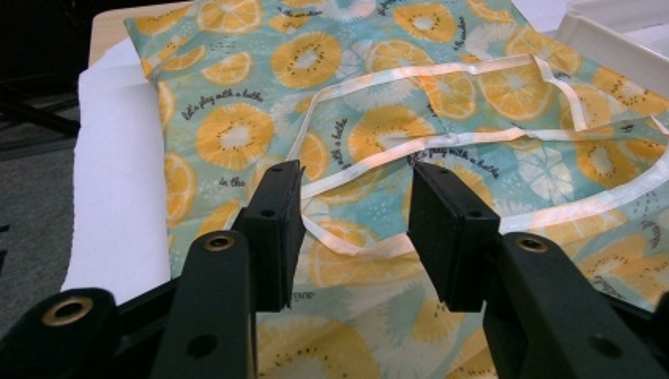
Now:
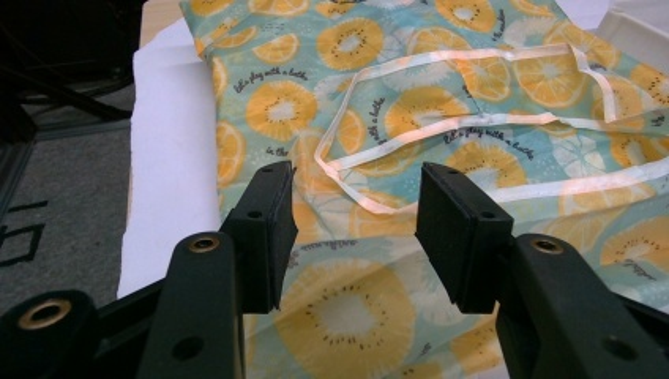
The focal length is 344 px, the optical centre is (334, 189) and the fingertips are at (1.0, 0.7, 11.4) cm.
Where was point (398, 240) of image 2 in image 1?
[359, 291]
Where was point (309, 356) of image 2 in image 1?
out of view
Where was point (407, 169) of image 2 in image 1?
[370, 194]
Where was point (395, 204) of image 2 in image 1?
[359, 236]
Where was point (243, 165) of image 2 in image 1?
[195, 199]
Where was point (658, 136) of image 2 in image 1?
[626, 139]
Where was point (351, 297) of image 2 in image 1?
[307, 361]
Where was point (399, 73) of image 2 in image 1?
[362, 92]
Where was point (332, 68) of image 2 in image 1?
[288, 87]
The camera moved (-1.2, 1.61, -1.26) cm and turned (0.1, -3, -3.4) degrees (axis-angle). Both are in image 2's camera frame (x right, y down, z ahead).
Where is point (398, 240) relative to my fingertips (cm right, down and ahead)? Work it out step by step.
In image 1: (359, 291)
Lens distortion: small
Corrected for the turn = (359, 291) rotated by (-0.1, 3, 3.4) degrees = (371, 294)
Shift in y = 294 - 240 = 54 px
Pixels from centre = 294 - 189 = 105 px
Depth = (focal length * move down - pixels from centre * move ahead) / shift = (344 * 1.61 - 105 * (-1.26)) / 54 = (553.84 - (-132.3)) / 54 = 686.14 / 54 = 12.7 cm
Right of the camera = (x - centre x) * depth / focal length = (398 - 334) * 12.7 / 344 = 2.4 cm
Down from the camera = (y - centre y) * depth / focal length = (240 - 189) * 12.7 / 344 = 1.9 cm
From the fingertips = (right, down, depth) - fingertips = (2.4, 1.9, 12.7) - (1.0, 0.7, 11.4) = (1.4, 1.2, 1.3) cm
Is that point where the fingertips would close? maybe
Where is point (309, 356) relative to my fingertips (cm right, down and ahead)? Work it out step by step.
In image 1: out of view, so can't triangulate
Estimated depth ~ 12.4 cm
Right of the camera = (x - centre x) * depth / focal length = (309 - 334) * 12.4 / 344 = -0.9 cm
Down from the camera = (y - centre y) * depth / focal length = (356 - 189) * 12.4 / 344 = 6.0 cm
From the fingertips = (right, down, depth) - fingertips = (-0.9, 6.0, 12.4) - (1.0, 0.7, 11.4) = (-1.9, 5.3, 1.0) cm
Is that point where the fingertips would close? no
